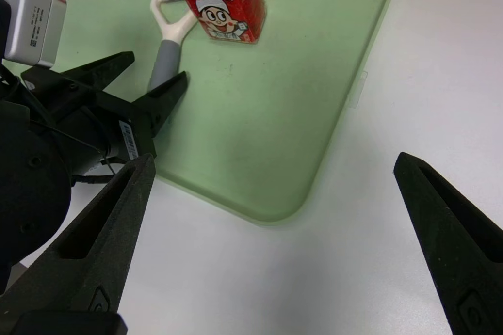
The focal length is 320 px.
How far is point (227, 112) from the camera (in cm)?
27.2
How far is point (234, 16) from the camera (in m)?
0.239
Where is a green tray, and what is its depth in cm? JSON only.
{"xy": [242, 141], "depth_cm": 26.4}
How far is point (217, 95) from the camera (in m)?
0.277
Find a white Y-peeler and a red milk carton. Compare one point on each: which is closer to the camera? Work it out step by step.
White Y-peeler: pixel (176, 30), depth ≈ 28.8 cm
Red milk carton: pixel (232, 18), depth ≈ 24.2 cm
Comparison: 24.2 < 28.8
Closer: red milk carton
